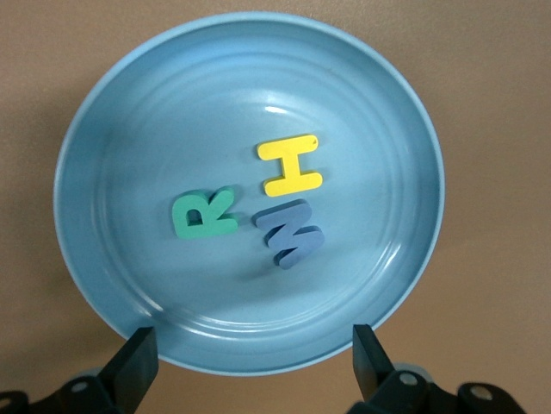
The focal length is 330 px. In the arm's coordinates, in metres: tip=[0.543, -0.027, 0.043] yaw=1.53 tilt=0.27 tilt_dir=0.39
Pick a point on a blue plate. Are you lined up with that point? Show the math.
Blue plate: pixel (175, 121)
Where the gripper would land: (250, 280)
Offset right in the image ≈ -0.034 m
Offset up in the image ≈ 0.096 m
Image right, in the arm's axes = (cos(yaw), sin(yaw)) = (cos(1.53), sin(1.53)) = (0.041, 0.999)
Image up, in the arm's axes = (-sin(yaw), cos(yaw)) = (-0.999, 0.041)
Move = offset right × image right + offset up × image up = -0.034 × (0.041, 0.999) + 0.096 × (-0.999, 0.041) = (-0.097, -0.030) m
Target = tip + move = (0.543, -0.027) + (-0.097, -0.030) = (0.446, -0.057) m
Distance to move = √((-0.097)² + (-0.030)²) = 0.102 m
Lined up (within 0.02 m)? 0.102 ≥ 0.02, so no
